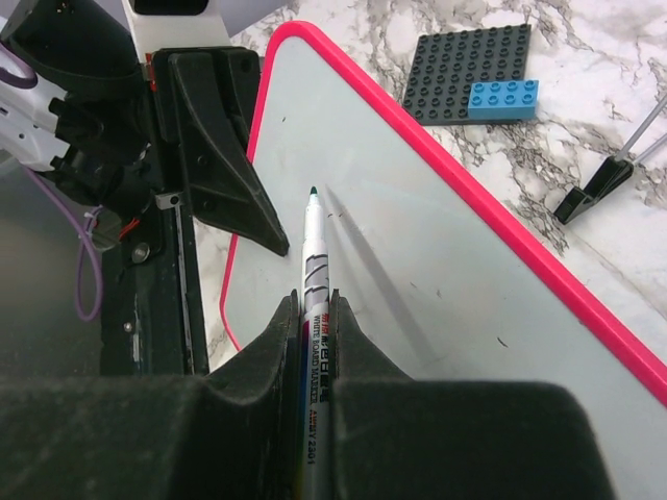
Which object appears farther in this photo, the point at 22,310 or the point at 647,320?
the point at 22,310

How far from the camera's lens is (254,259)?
0.274 metres

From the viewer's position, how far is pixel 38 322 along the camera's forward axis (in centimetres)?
59.5

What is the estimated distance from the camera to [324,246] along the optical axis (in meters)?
0.154

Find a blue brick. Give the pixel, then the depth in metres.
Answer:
(502, 101), 0.406 metres

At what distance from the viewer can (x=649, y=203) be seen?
348 millimetres

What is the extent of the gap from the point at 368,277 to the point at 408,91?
0.363 meters

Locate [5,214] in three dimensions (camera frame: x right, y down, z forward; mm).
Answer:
(-606, -70, 741)

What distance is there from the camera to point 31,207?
0.717 meters

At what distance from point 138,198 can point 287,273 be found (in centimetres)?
41.5

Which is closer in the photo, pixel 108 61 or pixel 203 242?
pixel 108 61

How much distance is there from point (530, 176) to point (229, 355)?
36.4 centimetres

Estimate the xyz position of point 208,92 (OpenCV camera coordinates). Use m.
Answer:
(-0.072, -0.091, 0.230)

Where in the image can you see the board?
(438,251)

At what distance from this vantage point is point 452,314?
155 millimetres

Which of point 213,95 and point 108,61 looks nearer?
point 213,95

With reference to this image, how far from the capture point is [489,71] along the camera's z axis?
1.472ft

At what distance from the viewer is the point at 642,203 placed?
1.150 ft

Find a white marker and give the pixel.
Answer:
(313, 271)

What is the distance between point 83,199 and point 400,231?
0.491 m
